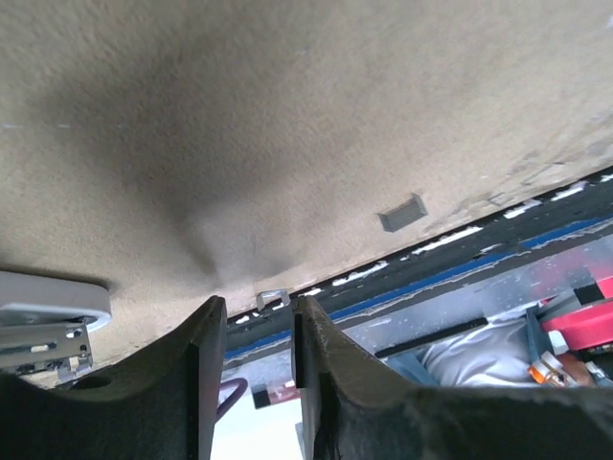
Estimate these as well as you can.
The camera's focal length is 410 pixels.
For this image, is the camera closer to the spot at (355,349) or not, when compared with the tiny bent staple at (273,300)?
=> yes
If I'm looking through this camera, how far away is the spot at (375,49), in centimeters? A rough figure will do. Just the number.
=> 6
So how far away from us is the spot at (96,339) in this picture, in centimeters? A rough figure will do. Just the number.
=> 16
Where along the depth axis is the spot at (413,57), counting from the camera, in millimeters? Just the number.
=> 68
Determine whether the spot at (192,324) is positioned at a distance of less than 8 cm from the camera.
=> no
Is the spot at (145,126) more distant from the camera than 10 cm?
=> no
